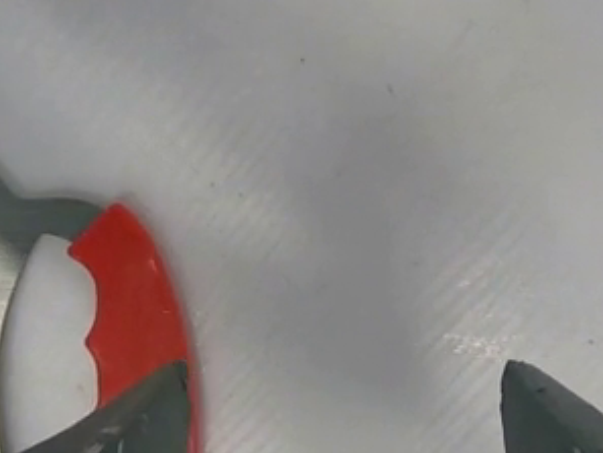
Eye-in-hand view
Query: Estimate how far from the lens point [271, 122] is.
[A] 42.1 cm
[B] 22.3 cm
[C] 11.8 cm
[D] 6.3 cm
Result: B
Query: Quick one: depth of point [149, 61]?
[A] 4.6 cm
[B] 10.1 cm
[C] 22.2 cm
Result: C
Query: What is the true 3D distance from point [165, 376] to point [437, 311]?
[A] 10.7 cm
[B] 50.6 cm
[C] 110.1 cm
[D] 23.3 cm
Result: A
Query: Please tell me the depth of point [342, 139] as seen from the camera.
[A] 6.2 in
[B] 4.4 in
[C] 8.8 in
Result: C
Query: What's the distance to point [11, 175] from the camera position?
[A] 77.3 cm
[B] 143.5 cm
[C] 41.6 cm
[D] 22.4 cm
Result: D
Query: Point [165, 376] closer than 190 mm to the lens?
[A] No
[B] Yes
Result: B
